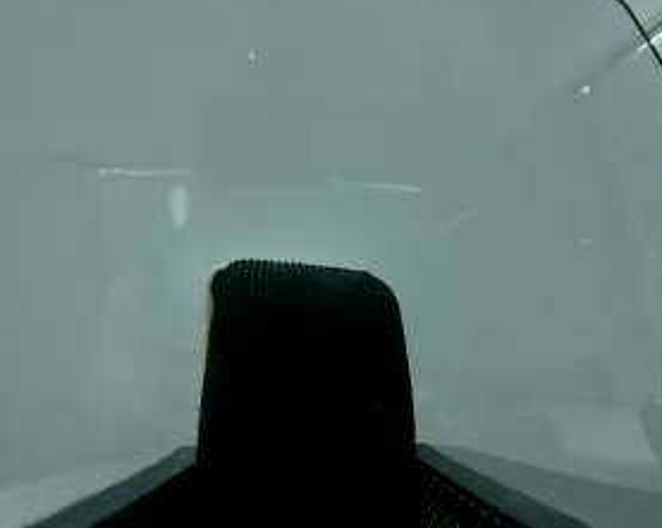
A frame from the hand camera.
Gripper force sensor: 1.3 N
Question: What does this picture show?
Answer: A black, rounded piece with a ribbed top edge, probably part of the gripper, stands out against a shiny pale grey surface with faint reflections.

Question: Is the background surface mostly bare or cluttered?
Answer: Mostly bare

Question: Tell me the distance from the viewpoint to pixel (13, 108).
Answer: Roughly 9.9 centimetres.

Question: Can you tell how far the point at pixel (302, 457) is from the camera?
Answer: Roughly 8.6 centimetres.

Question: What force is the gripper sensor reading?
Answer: 1.3 N

Question: Tell me the distance from the viewpoint to pixel (338, 32).
Answer: Roughly 16.2 centimetres.

Question: Does pixel (515, 108) lie beyond 10 centimetres of the camera?
Answer: Yes.

